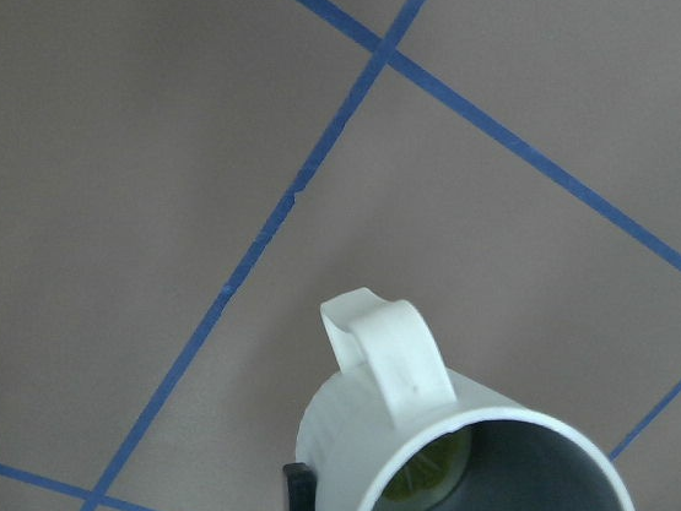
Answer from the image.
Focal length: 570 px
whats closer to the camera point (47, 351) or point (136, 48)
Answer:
Point (136, 48) is closer to the camera.
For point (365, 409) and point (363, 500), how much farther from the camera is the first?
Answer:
by 2.3 cm
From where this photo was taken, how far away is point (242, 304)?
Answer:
About 39.5 cm.
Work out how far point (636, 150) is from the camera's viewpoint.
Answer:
Its depth is about 39.9 cm.
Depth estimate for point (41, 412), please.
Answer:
The depth is 40.2 cm.
